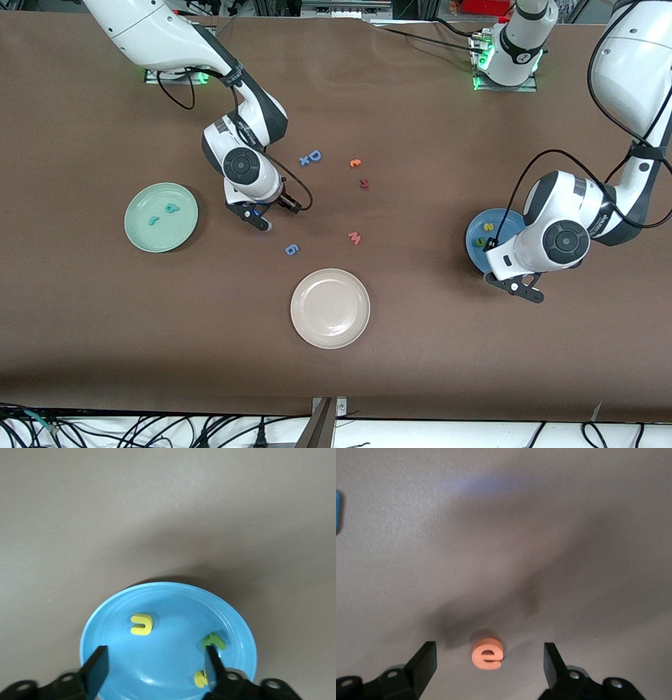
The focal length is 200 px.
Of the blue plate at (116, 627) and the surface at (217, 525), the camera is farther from the blue plate at (116, 627).
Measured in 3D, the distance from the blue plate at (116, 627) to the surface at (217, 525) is 16 centimetres.
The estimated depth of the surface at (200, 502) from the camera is 20 centimetres.
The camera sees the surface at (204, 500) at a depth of 20 centimetres.
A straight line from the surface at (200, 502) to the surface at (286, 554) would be 10 centimetres long.
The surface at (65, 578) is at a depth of 23 centimetres.
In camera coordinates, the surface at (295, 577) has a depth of 22 centimetres.
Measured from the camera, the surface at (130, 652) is 25 centimetres away.
